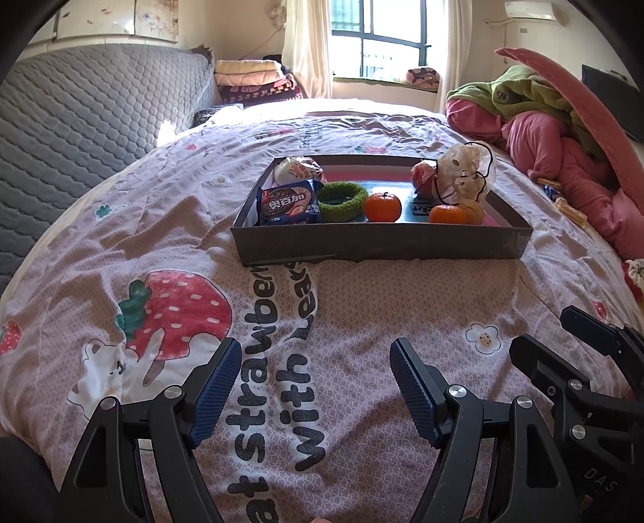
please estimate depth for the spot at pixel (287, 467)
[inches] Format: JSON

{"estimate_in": 3.8}

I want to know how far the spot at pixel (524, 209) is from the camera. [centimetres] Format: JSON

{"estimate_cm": 30.1}

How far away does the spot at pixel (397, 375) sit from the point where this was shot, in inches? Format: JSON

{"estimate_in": 4.0}

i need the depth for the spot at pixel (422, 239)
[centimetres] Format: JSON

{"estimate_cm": 19.7}

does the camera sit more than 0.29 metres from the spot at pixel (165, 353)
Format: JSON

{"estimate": false}

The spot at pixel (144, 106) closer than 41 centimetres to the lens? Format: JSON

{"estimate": false}

